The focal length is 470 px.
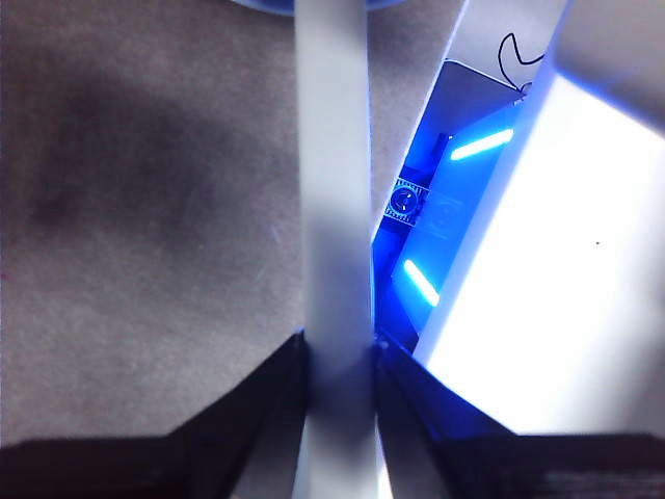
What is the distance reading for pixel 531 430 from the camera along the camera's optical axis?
0.249 m

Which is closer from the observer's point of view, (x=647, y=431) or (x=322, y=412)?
(x=322, y=412)

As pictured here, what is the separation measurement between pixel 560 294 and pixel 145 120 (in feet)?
0.689

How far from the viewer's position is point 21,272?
206 mm

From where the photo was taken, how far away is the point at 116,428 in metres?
0.223

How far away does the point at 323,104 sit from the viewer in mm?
113

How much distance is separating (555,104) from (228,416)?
0.656ft

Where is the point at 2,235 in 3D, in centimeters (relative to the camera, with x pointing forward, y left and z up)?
(20.3, 14.5, 0.6)

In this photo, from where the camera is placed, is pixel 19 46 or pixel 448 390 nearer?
pixel 448 390

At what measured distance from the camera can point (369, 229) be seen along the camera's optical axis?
4.51 inches

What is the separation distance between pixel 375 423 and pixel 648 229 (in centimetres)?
19.4

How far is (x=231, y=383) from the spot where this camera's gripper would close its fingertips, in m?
0.112

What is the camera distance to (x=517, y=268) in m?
0.229

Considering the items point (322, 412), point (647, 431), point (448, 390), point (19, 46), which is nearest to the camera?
point (448, 390)

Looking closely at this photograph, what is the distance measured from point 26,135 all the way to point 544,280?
24.3 cm

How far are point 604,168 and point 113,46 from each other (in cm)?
22.5

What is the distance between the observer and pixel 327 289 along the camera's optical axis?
115mm

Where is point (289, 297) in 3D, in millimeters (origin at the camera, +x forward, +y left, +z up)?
(222, 24, -22)

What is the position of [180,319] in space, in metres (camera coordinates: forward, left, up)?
(0.218, 0.074, -0.032)

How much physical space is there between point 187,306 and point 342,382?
0.124 m

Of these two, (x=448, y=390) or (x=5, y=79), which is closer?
(x=448, y=390)

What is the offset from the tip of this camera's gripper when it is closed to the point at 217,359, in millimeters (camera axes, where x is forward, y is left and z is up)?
(90, 58, -24)

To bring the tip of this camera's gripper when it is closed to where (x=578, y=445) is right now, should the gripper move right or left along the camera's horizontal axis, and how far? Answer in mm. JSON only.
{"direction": "right", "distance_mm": 28}

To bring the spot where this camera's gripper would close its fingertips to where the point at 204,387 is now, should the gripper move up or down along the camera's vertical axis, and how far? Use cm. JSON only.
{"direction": "down", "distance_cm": 3.8}

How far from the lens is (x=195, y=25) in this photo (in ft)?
0.654

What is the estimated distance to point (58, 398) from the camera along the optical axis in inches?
8.57

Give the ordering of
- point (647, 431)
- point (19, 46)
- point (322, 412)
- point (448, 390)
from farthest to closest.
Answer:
point (647, 431), point (19, 46), point (322, 412), point (448, 390)
